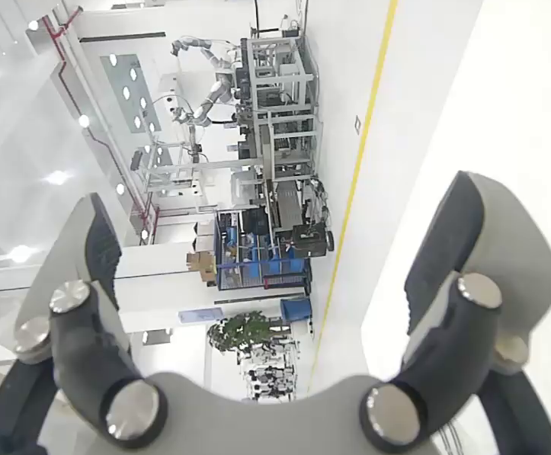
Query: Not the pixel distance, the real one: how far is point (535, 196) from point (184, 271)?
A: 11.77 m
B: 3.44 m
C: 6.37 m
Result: C
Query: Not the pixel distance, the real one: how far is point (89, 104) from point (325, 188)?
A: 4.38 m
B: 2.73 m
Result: A
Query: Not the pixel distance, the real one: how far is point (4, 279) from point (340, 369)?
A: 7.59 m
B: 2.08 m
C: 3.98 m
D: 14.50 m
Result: C
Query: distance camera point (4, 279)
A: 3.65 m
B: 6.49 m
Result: A
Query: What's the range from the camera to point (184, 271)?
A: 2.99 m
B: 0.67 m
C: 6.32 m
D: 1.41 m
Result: C
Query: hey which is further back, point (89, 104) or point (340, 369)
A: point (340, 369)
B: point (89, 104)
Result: B
